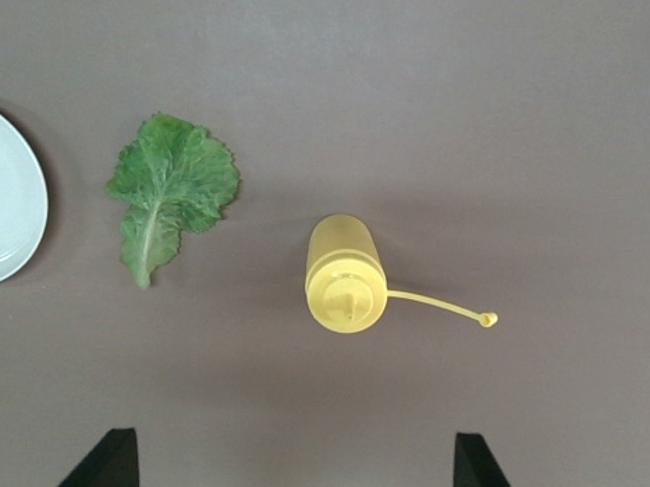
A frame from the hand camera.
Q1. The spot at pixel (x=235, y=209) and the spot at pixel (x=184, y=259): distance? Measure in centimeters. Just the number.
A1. 7.9

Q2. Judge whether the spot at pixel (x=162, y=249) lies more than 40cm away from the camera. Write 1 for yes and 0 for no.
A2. 1

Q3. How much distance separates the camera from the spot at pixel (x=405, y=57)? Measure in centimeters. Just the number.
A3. 52.6

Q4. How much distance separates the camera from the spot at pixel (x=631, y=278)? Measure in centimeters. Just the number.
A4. 58.4

